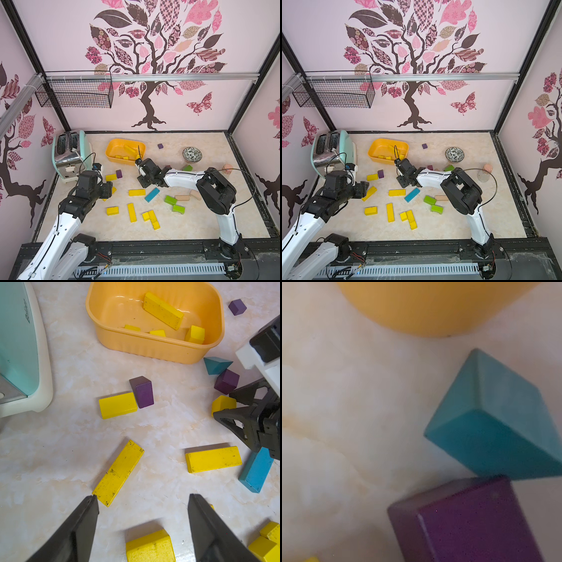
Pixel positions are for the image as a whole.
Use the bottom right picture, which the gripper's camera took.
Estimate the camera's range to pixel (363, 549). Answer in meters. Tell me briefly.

Estimated at 0.119 m.

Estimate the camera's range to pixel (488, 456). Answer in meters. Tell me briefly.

Estimated at 0.120 m.

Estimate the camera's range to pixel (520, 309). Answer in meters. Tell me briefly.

Estimated at 0.162 m.

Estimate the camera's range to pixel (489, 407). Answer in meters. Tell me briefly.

Estimated at 0.104 m.

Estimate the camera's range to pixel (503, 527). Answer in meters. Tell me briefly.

Estimated at 0.107 m.

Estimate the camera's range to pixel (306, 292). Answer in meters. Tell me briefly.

Estimated at 0.131 m.

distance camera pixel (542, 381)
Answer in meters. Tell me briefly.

Somewhere near 0.159 m.

